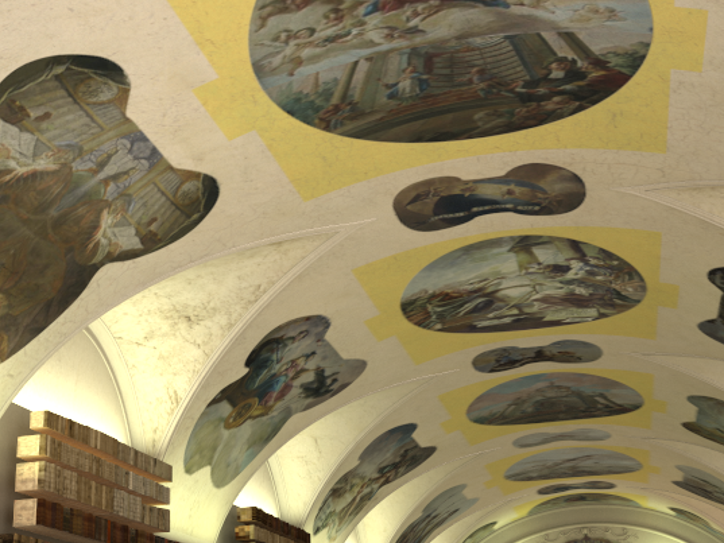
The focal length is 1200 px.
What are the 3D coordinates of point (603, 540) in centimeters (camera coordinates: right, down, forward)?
(802, 896, 4008)

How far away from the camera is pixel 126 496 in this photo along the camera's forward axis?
15192 mm

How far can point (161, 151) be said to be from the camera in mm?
12043

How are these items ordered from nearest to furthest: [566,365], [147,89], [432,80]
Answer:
1. [147,89]
2. [432,80]
3. [566,365]

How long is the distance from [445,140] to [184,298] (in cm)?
455

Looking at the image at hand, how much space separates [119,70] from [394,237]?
613 cm

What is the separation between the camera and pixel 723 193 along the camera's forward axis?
47.4 feet

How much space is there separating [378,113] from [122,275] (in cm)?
346

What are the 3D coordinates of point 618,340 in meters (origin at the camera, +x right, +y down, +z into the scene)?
(4.54, 1.21, 21.25)

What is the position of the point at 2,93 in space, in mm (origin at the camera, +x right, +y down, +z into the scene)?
(-3058, -1512, 10095)

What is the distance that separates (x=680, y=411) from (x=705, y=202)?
1165 cm

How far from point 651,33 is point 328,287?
7053mm

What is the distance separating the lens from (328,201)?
1446 cm

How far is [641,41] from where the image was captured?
36.9ft

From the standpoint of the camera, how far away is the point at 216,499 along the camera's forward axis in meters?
19.6

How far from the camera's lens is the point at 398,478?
1104 inches

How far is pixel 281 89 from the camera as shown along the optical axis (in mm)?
11858

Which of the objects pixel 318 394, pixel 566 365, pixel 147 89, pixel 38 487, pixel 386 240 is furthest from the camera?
pixel 566 365

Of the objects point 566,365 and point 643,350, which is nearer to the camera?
point 643,350

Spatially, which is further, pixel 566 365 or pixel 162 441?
pixel 566 365

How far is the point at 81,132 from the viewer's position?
11.1 m

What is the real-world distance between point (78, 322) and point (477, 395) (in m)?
12.6

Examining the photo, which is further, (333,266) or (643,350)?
(643,350)
